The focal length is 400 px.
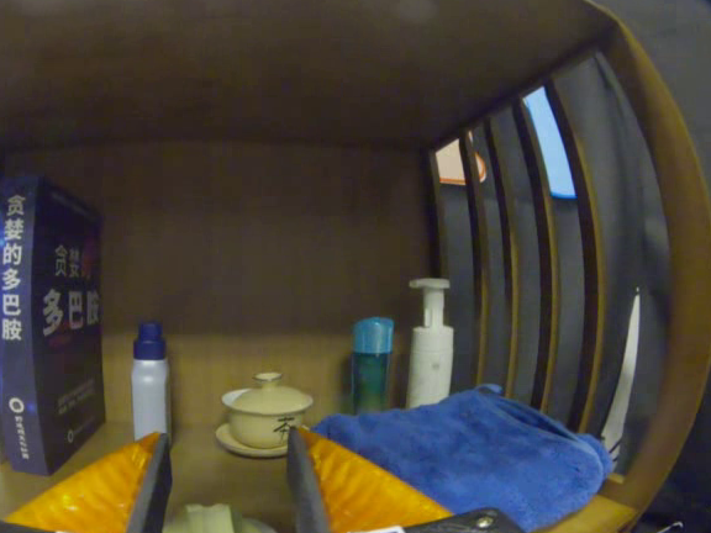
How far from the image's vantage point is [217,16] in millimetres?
206

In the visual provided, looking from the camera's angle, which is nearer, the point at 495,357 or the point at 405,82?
the point at 405,82

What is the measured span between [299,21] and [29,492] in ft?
1.40

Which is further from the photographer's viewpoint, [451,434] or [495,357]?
[495,357]

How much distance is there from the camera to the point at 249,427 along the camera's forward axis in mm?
306

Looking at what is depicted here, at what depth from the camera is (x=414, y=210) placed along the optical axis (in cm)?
49.2

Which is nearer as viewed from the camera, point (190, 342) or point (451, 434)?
point (451, 434)

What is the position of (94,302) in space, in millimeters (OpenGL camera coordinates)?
(-254, -41, -337)

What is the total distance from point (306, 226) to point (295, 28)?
0.830 ft

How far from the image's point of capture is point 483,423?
28.7 centimetres

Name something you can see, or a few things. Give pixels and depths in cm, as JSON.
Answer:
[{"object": "folded blue towel", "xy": [482, 452], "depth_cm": 24.2}, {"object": "saucer", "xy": [231, 443], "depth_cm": 31.0}, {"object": "pump bottle", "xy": [428, 344], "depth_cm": 39.9}, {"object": "blue cap", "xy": [151, 343], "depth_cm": 29.9}, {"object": "teal bottle", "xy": [372, 362], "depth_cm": 36.9}]

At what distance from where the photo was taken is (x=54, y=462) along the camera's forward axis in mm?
212

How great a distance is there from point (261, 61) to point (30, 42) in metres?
0.18

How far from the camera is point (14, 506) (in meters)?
0.15

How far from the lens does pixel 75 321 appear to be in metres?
0.29

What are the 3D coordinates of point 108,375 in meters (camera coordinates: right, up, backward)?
(-0.253, -0.134, -0.352)

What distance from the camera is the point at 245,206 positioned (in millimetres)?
423

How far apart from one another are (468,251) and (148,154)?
1.260 feet
